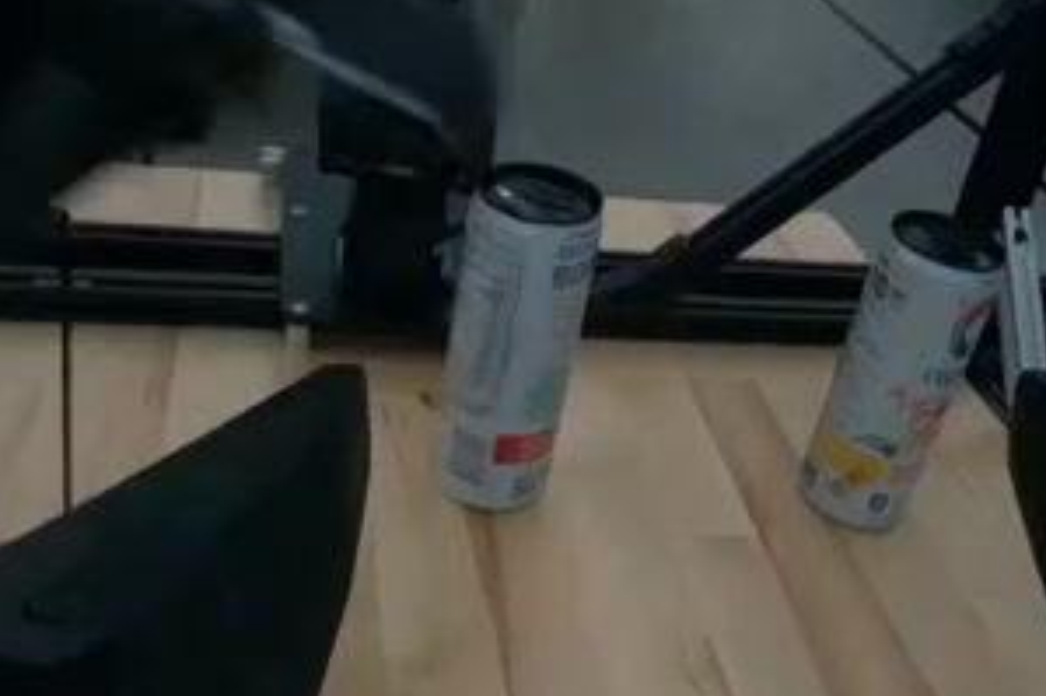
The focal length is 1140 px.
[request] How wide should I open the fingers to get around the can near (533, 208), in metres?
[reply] around 0.053 m
